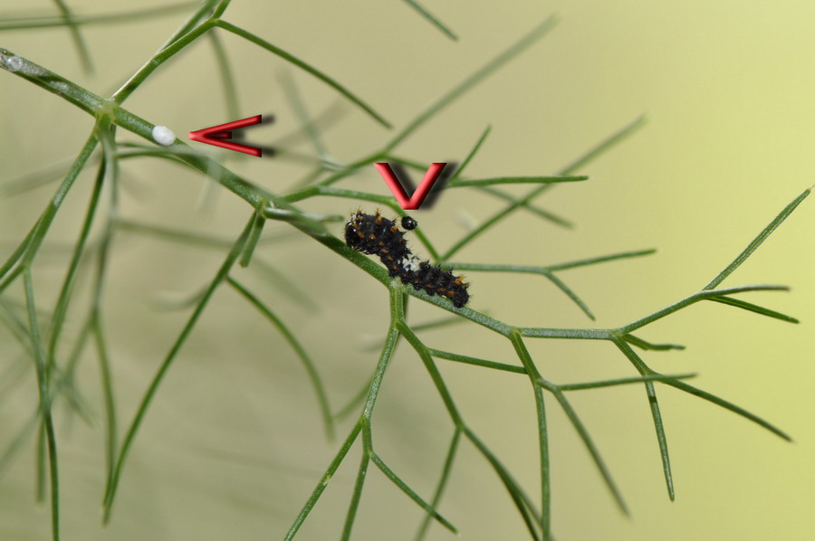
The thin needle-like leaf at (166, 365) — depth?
Depth: 5.2 cm.
